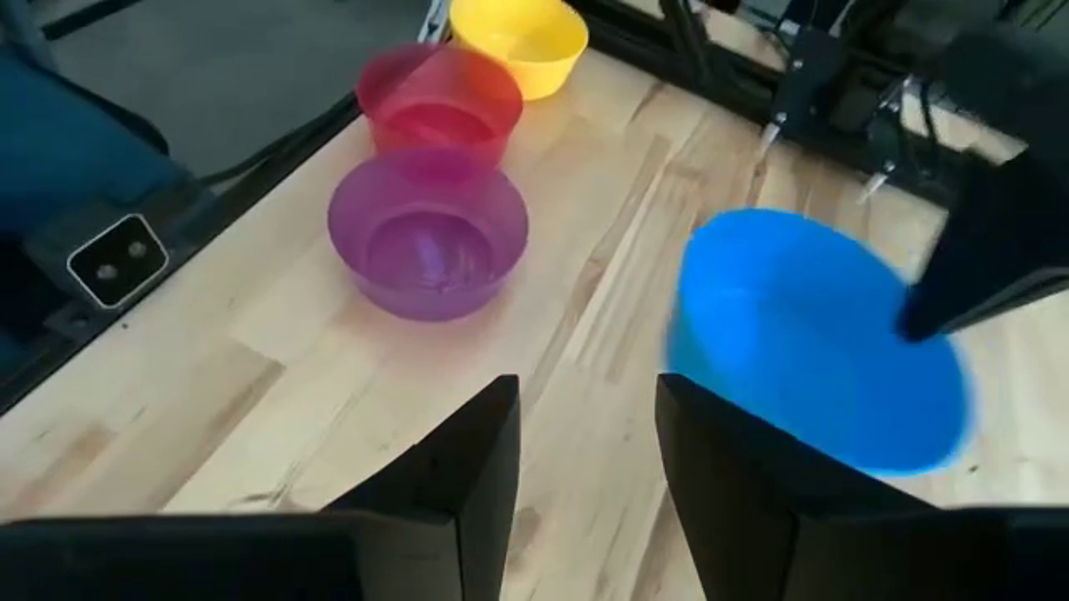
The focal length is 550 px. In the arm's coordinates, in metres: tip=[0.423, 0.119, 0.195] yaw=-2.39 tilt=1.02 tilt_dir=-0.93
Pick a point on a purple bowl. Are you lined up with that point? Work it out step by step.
Purple bowl: at (428, 211)
Going straight down, the gripper lands at: (491, 584)
Error right in the picture ≈ -0.062 m
Error up in the picture ≈ 0.235 m
Picture right, in the arm's axes = (cos(yaw), sin(yaw)) = (cos(-2.39), sin(-2.39)) = (-0.731, -0.683)
Picture up, in the arm's axes = (-sin(yaw), cos(yaw)) = (0.683, -0.731)
Move = error right * picture right + error up * picture up = -0.062 * (-0.731, -0.683) + 0.235 * (0.683, -0.731) = (0.206, -0.129) m
Goal = tip + move = (0.423, 0.119) + (0.206, -0.129) = (0.629, -0.010) m
Length of the move = sqrt(0.206^2 + (-0.129)^2) = 0.243 m
Lined up (within 0.02 m)? 0.243 >= 0.02, so no
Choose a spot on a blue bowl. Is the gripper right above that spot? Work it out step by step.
Blue bowl: at (785, 341)
Going straight down, the gripper lands at: (491, 584)
Error right in the picture ≈ 0.114 m
Error up in the picture ≈ 0.082 m
Picture right, in the arm's axes = (cos(yaw), sin(yaw)) = (cos(-2.39), sin(-2.39)) = (-0.731, -0.683)
Picture up, in the arm's axes = (-sin(yaw), cos(yaw)) = (0.683, -0.731)
Move = error right * picture right + error up * picture up = 0.114 * (-0.731, -0.683) + 0.082 * (0.683, -0.731) = (-0.027, -0.138) m
Goal = tip + move = (0.423, 0.119) + (-0.027, -0.138) = (0.396, -0.019) m
Length of the move = sqrt((-0.027)^2 + (-0.138)^2) = 0.141 m
Lined up (within 0.02 m)? 0.141 >= 0.02, so no
